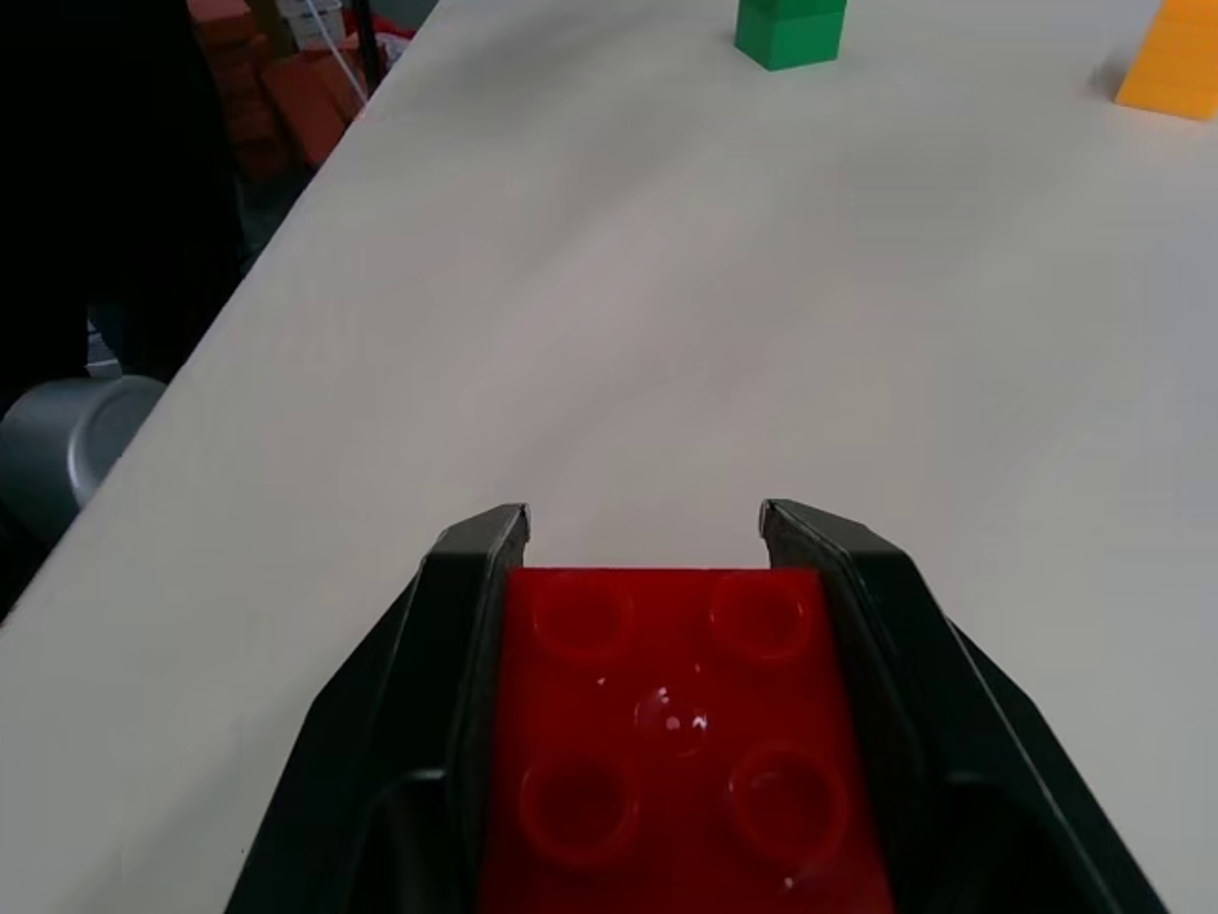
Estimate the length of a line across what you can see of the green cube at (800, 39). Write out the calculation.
True size ≈ 4.1 cm
Edges: (737, 32), (837, 44)
Apparent size = √((837 - 737)² + (44 - 32)²) = 101 px
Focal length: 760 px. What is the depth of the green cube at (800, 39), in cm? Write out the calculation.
Distance from the camera = focal length × true size / apparent size = 760 × 4.1 / 101 = 30.9 cm
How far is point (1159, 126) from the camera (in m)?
0.264
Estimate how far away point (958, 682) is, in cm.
6.1
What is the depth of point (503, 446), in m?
0.166
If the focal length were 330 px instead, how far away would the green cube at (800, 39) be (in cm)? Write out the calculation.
Distance from the camera = focal length × true size / apparent size = 330 × 4.1 / 101 = 13.4 cm
